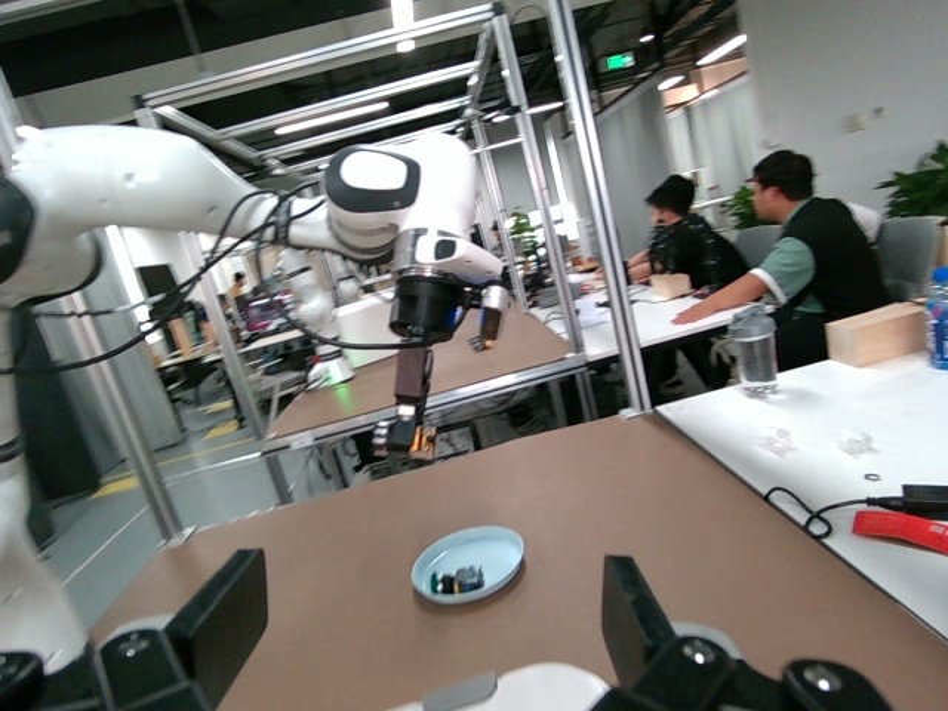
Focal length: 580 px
The approach depth from the fingertips to the switch at pixel (403,439) is about four hundred twenty-six millimetres.
The TCP must translate sideways to align with the switch at pixel (403,439), by sixty-two millimetres left.
